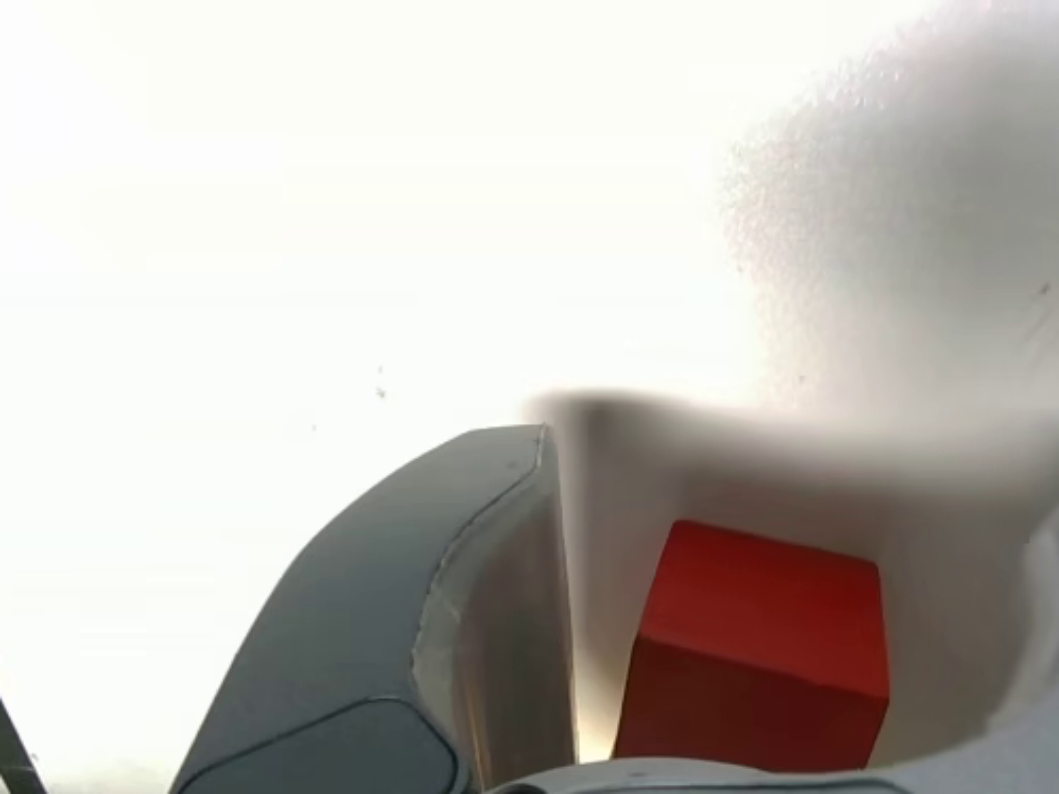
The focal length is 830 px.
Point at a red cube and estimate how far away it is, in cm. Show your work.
Pixel: (758, 667)
Opposite edges: (637, 636), (885, 680)
Apparent size = sqrt((885 - 637)**2 + (680 - 636)**2) = 252 px
Actual size ~ 3.8 cm
Distance from the camera = focal length * actual size / apparent size = 830 * 3.8 / 252 = 12.5 cm
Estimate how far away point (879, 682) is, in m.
0.125
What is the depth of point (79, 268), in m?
0.181
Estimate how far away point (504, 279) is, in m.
0.152
